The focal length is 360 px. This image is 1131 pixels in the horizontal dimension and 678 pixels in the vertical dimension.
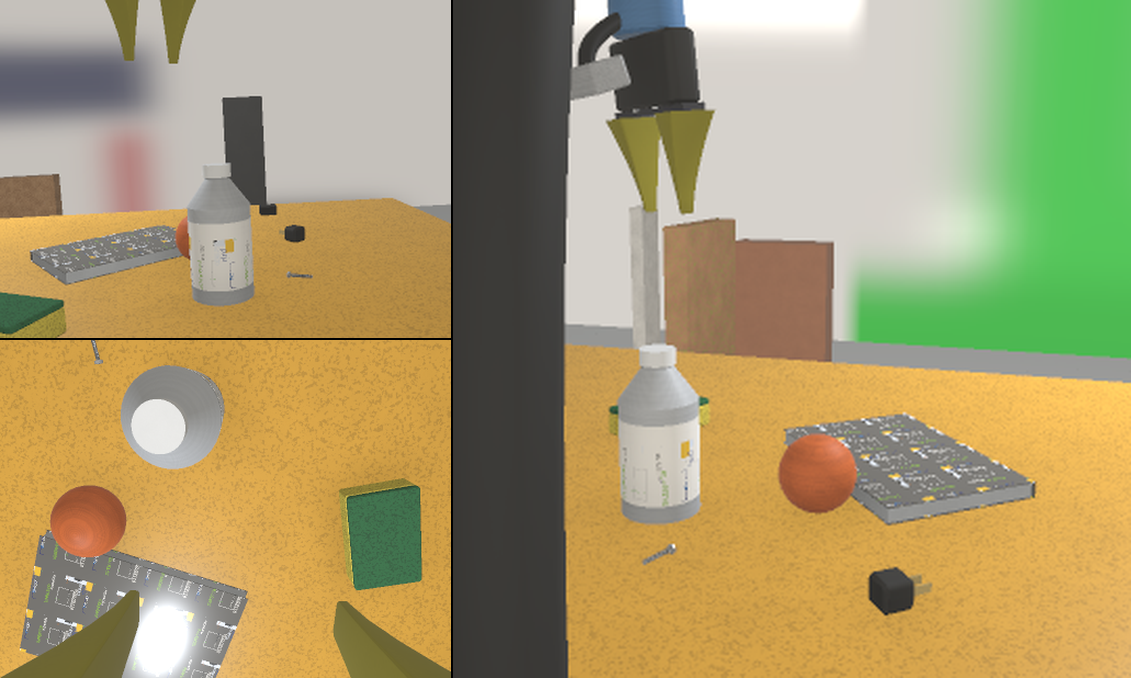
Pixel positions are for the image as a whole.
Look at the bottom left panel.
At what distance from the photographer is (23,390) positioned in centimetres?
32.7

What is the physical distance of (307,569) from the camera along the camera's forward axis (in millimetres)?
384

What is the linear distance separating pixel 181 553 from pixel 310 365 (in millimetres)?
219

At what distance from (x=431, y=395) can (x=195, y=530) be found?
9.85 inches

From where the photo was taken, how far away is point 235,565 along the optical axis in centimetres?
38.3

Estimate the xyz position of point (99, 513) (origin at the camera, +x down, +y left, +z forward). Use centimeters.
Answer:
(0.3, 10.8, 30.6)

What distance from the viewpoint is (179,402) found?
8.29 inches

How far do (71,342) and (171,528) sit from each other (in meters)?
0.193

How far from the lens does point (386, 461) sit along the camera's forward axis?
34.4 cm

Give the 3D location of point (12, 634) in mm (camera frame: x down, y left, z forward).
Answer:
(147, 249, 419)

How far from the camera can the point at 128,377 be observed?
322mm

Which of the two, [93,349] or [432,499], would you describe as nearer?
[93,349]

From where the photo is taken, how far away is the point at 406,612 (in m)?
0.399

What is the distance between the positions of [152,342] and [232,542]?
20.3cm

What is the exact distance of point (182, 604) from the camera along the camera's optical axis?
0.383 m

